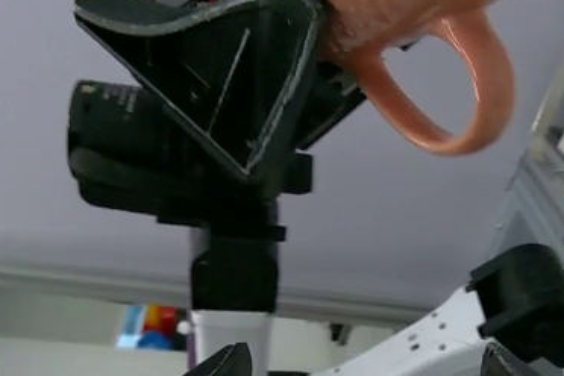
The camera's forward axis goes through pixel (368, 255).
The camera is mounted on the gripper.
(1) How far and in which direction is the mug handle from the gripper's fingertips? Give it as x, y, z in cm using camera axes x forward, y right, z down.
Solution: (0.5, 2.8, -7.6)
